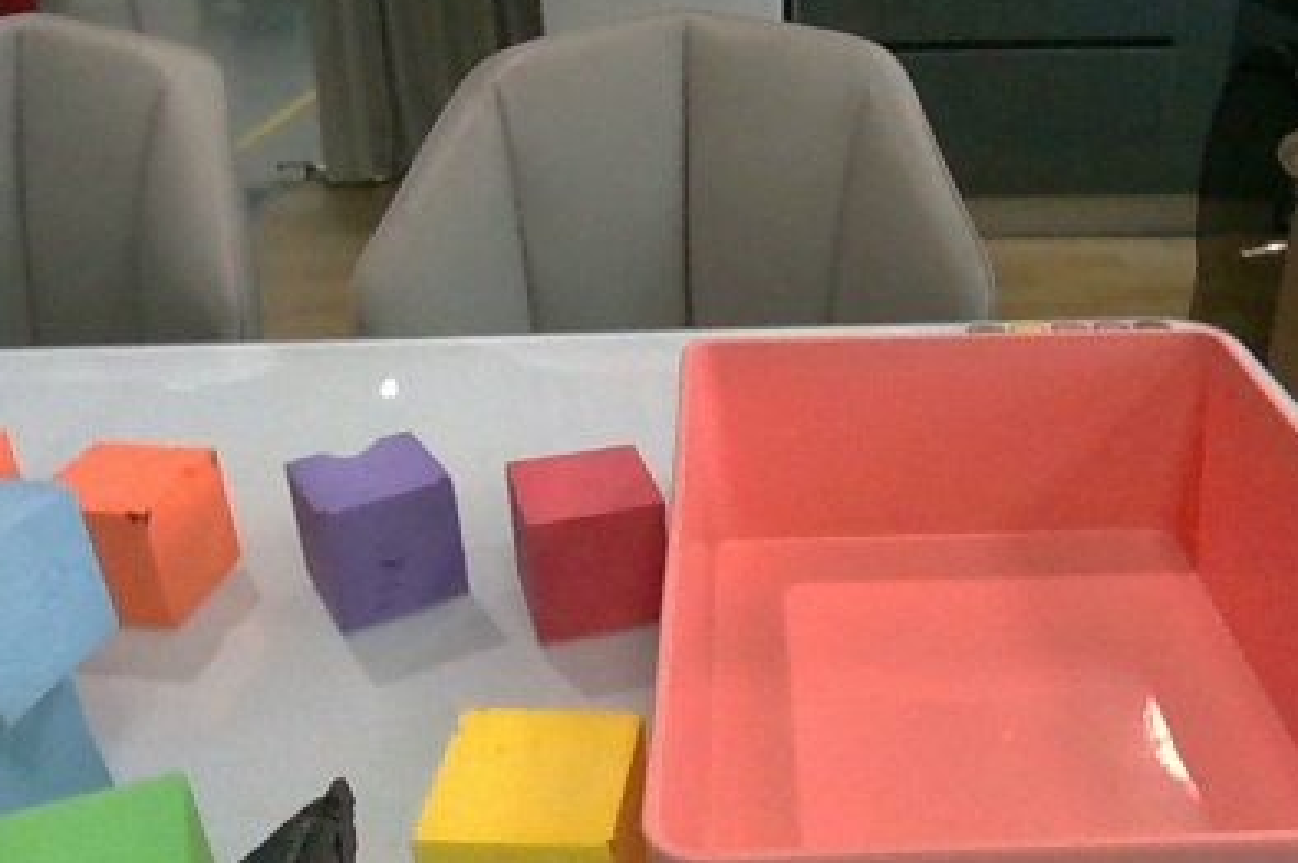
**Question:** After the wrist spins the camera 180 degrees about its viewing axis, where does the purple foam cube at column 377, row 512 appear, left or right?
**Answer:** right

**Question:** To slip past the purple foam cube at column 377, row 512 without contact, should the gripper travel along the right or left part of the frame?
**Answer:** right

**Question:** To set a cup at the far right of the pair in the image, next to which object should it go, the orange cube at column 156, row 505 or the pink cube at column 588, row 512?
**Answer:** the pink cube

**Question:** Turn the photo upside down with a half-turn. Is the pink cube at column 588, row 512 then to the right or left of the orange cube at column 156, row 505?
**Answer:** left

